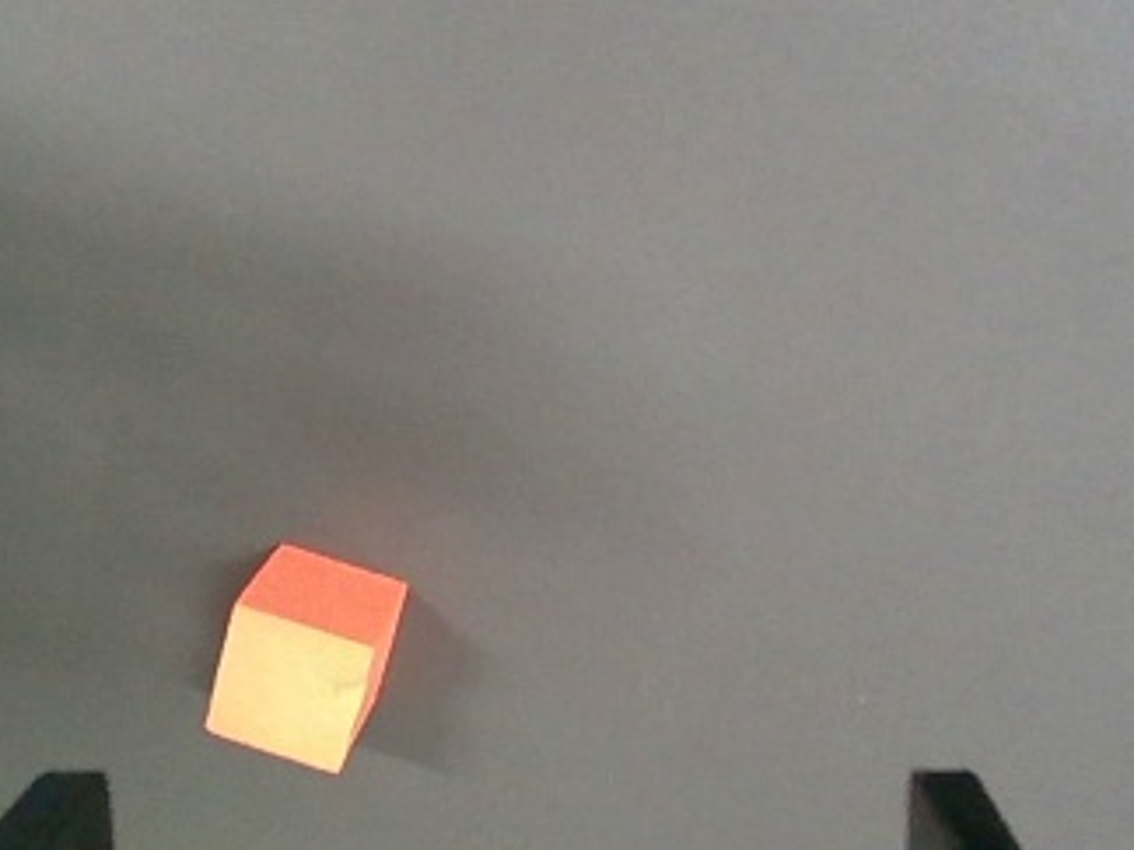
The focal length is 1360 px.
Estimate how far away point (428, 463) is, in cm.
58.8
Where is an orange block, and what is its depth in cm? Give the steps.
Location: (320, 617)
Endpoints: (272, 749), (335, 560)
Apparent size = √((335 − 272)² + (749 − 560)²) = 199 px
Real size ≈ 8.3 cm
Distance = focal length × real size / apparent size = 1360 × 8.3 / 199 = 56.7 cm
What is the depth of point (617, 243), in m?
0.554
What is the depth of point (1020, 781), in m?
0.595
